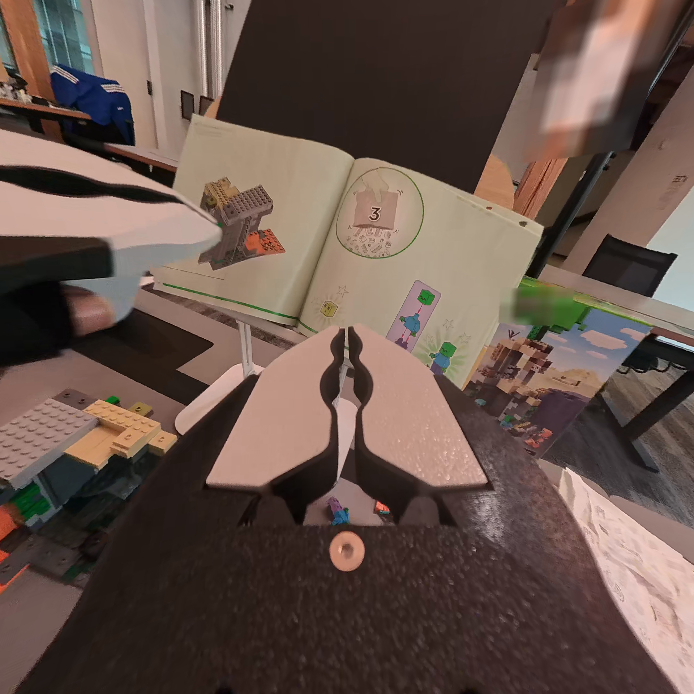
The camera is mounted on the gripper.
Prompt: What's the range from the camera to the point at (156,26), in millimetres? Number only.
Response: 3538

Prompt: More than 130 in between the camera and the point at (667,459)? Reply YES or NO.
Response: NO

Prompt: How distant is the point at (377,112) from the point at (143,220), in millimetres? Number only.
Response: 268

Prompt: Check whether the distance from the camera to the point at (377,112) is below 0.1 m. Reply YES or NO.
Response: NO

